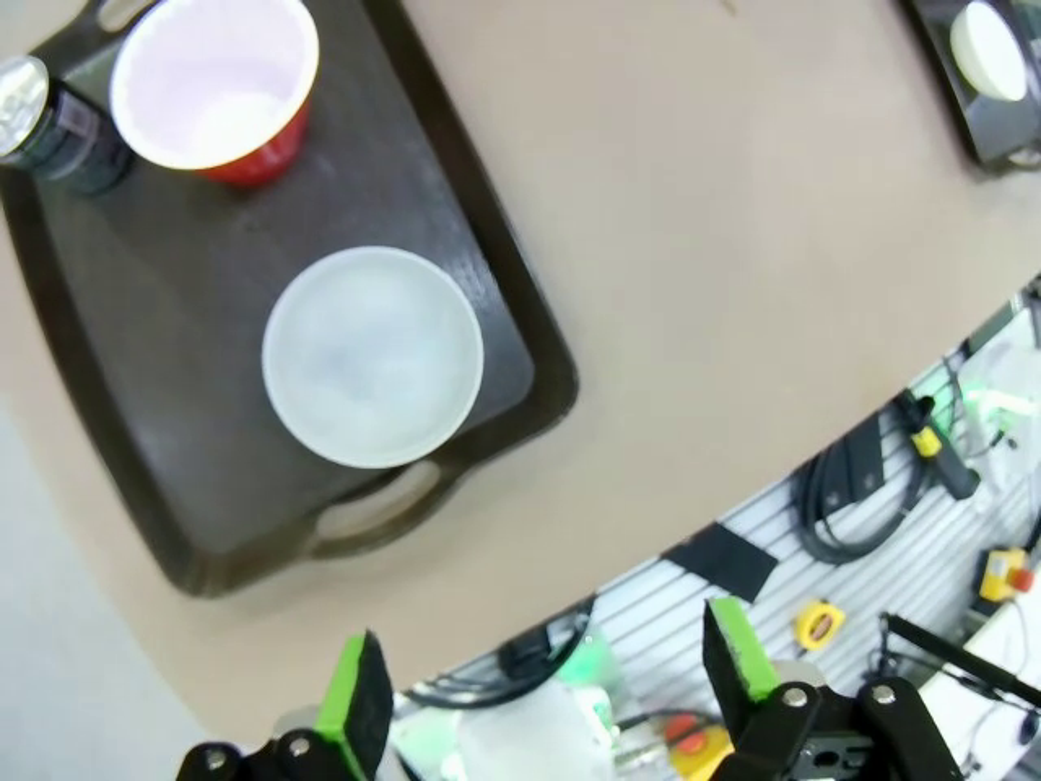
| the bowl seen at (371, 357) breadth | 0.11 m |
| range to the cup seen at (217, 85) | 0.21 m |
